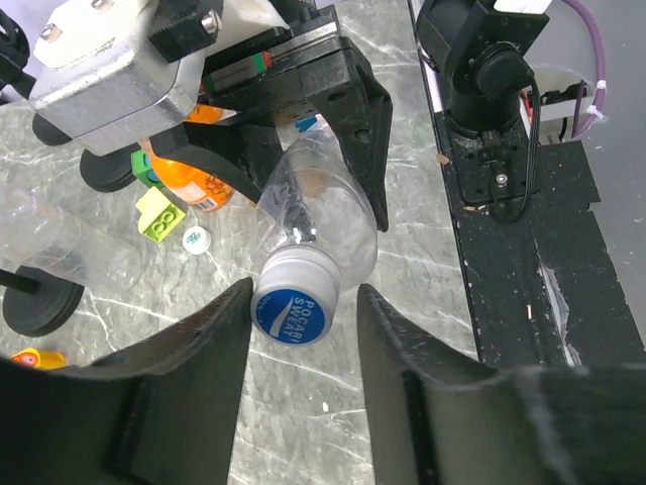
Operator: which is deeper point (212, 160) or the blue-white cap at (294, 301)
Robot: point (212, 160)
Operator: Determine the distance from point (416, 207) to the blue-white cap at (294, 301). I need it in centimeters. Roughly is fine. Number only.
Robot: 28
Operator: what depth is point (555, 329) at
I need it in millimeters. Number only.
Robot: 315
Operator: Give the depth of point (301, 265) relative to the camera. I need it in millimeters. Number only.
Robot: 139
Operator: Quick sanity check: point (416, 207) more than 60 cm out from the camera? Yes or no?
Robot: no
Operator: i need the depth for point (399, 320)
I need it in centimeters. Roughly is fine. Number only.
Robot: 10
